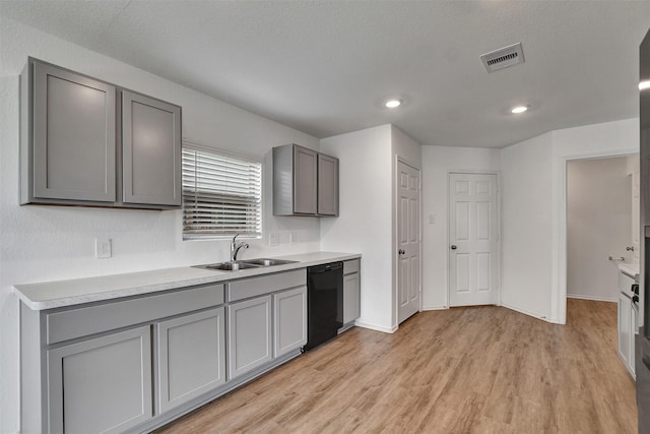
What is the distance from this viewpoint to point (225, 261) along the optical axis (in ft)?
9.68

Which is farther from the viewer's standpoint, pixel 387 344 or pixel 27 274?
pixel 387 344

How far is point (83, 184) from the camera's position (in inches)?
72.6

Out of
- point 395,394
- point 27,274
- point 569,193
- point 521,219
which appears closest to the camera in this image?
point 27,274

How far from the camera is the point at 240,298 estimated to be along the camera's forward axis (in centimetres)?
238

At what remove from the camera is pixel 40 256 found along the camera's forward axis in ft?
6.21

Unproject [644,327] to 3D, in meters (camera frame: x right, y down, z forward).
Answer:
(1.03, 0.36, 1.04)

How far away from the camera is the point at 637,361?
110 cm

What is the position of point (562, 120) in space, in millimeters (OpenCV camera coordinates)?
(2611, -1062, 3539)

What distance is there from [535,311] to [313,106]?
3.80 m

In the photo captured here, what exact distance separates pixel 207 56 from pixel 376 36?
114 cm

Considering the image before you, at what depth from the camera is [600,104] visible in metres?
3.06

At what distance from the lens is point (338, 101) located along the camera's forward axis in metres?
2.97

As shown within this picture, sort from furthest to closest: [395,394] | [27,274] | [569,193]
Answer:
[569,193] > [395,394] > [27,274]

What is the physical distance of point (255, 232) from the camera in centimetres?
333

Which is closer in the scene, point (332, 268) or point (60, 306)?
point (60, 306)

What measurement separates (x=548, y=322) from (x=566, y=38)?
3.33 meters

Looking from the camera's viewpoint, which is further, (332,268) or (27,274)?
(332,268)

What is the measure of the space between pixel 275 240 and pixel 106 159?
1.87 metres

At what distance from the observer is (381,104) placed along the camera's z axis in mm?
3055

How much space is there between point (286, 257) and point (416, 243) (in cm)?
188

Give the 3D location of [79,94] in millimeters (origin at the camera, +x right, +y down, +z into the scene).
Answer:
(-1390, -697, 1822)

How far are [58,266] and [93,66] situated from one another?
4.36ft
